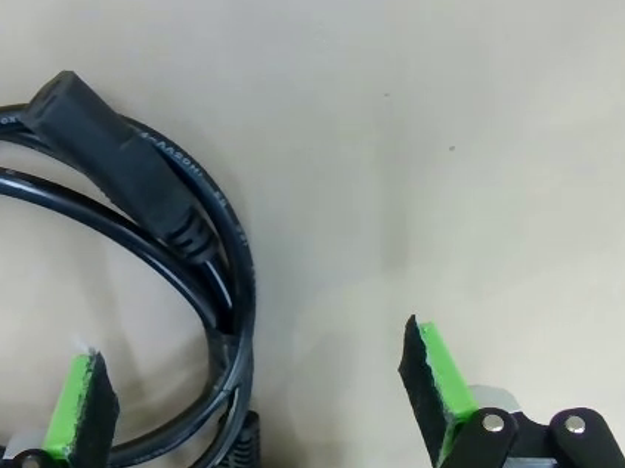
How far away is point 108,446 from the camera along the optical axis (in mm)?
118

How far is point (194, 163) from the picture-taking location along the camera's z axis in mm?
137

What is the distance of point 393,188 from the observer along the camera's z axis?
0.517 feet

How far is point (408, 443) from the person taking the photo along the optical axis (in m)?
0.203

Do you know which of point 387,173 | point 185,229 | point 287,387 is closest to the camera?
point 185,229

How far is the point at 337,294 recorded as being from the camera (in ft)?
0.556

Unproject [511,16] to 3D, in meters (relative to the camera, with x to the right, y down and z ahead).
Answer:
(0.059, -0.063, 0.141)

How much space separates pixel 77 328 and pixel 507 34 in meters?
0.162

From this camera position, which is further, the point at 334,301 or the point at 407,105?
the point at 334,301

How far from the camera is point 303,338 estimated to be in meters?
0.175

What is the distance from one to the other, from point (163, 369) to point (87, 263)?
4.5 cm

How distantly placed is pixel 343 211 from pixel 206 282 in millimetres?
45

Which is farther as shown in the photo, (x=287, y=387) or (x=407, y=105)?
(x=287, y=387)

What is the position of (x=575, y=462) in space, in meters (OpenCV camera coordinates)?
(0.049, 0.042, 0.085)

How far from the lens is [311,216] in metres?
0.157

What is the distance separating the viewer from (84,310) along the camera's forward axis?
16.0 cm

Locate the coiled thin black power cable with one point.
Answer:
[37,285]
